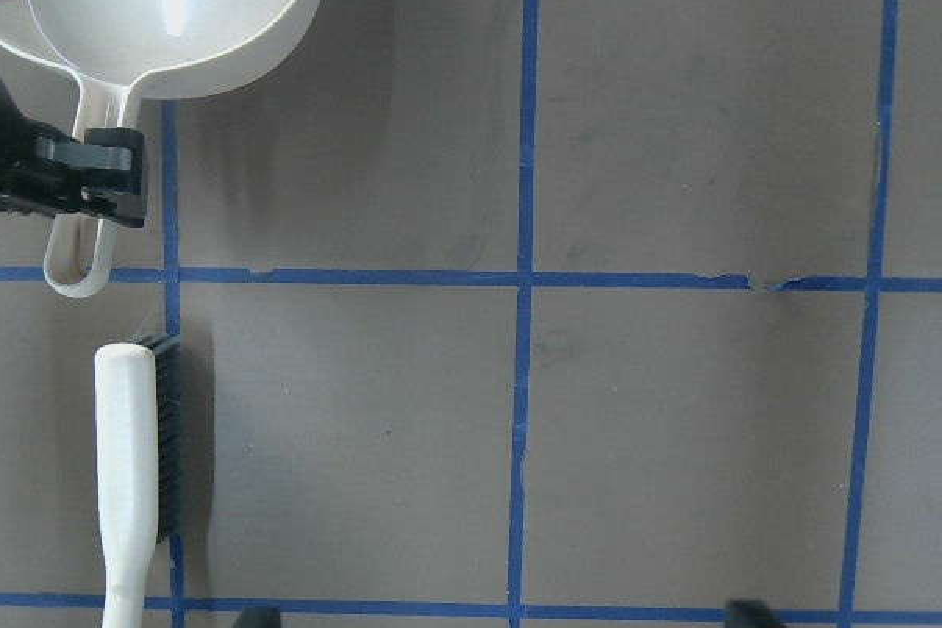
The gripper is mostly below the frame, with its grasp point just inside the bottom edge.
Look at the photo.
Lining up with the thin handle at (103, 103) — what's the left/right and up/down move for the gripper?
200 millimetres left, 175 millimetres up.
How far forward along the approach axis does the thin handle at (103, 103) sit relative to the gripper's fingertips?
252 millimetres.
